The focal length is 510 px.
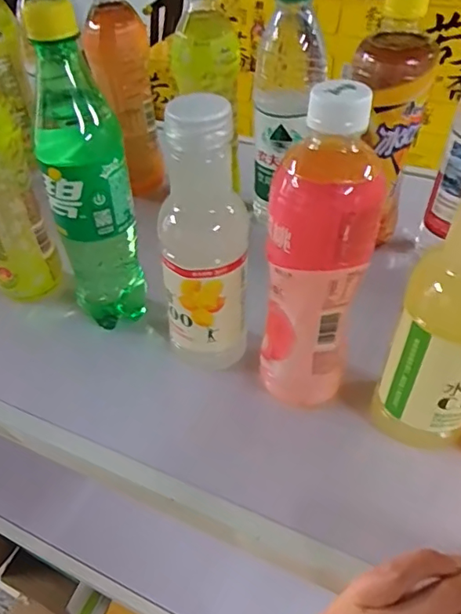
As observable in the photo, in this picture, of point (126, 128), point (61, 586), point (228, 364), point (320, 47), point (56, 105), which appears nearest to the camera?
point (56, 105)

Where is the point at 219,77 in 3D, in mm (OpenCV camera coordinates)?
(-11, -212, 491)

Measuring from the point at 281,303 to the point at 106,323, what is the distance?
7.30 inches

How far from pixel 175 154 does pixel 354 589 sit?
0.906 feet

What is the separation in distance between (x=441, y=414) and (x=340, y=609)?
5.29 inches

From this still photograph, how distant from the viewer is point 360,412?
0.394 metres

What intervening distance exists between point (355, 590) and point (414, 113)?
0.359m

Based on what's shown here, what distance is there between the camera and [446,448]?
0.370 metres

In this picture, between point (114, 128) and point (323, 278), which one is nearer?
point (323, 278)

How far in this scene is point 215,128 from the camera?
31.5cm

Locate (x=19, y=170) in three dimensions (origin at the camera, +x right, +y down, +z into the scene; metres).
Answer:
(-0.175, -0.112, 0.421)

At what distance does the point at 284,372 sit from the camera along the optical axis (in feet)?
1.208

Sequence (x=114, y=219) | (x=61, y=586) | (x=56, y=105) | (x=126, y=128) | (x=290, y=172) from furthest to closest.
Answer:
1. (x=61, y=586)
2. (x=126, y=128)
3. (x=114, y=219)
4. (x=56, y=105)
5. (x=290, y=172)

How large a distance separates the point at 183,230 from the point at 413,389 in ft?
0.602

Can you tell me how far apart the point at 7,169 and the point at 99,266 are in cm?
10.9

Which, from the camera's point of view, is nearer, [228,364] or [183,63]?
[228,364]

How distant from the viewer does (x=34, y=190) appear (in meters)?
0.443

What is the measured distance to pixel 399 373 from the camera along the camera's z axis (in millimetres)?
332

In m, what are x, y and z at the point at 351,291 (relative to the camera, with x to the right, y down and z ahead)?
(0.074, -0.009, 0.323)

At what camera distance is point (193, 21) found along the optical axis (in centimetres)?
48.1

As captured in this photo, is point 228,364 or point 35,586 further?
point 35,586

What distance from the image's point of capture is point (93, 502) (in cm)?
71.4

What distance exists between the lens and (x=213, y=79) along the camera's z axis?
1.612 ft
